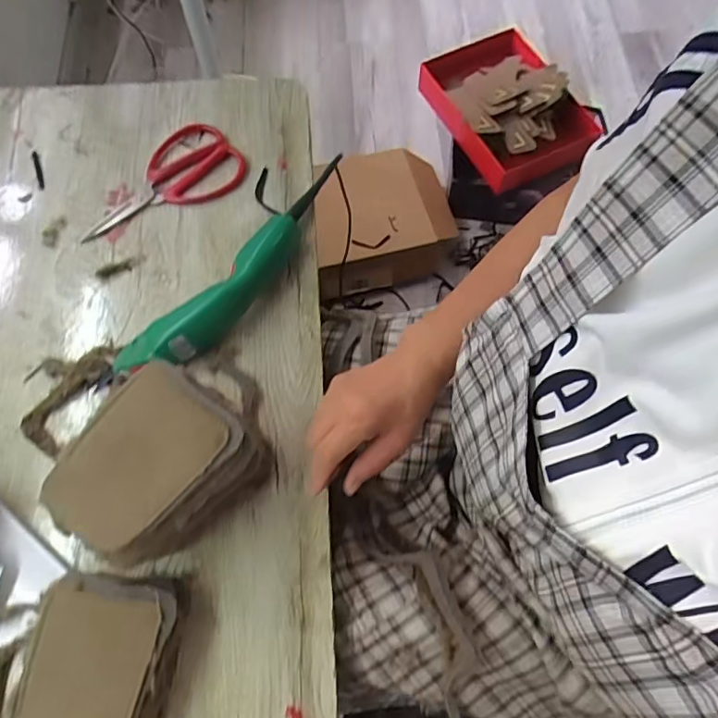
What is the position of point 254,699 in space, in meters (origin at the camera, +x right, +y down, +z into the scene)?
(-0.082, 0.270, 0.417)

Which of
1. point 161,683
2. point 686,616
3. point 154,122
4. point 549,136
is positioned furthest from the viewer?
point 549,136

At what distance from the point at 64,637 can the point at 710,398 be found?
0.440 metres

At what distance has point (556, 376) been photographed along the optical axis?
27.5 centimetres

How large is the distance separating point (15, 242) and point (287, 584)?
46.0 centimetres

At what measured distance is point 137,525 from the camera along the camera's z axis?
1.179 ft

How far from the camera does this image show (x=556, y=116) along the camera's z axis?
42.32 inches

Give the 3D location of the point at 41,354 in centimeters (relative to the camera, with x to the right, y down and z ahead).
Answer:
(-31.4, -0.4, 52.0)

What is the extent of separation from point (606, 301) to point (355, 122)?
102.8 centimetres

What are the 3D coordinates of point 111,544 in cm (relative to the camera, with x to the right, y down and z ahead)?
(-16.7, 12.5, 35.5)

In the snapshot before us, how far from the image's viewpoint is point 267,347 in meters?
0.531

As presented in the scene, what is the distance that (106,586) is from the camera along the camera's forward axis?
404 millimetres

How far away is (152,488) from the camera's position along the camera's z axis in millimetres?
370

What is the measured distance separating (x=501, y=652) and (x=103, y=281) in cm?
52.7

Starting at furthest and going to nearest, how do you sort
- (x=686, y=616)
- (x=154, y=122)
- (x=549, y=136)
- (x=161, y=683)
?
(x=549, y=136), (x=154, y=122), (x=161, y=683), (x=686, y=616)

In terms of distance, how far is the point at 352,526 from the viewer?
51.3cm

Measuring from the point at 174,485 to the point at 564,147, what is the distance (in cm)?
104.3

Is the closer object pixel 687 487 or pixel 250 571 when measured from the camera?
pixel 687 487

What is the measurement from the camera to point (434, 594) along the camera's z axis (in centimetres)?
45.1

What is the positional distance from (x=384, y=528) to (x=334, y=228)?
26.12 inches

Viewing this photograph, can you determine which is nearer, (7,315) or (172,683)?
(172,683)

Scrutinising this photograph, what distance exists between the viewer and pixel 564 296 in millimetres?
267

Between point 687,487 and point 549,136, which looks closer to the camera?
point 687,487
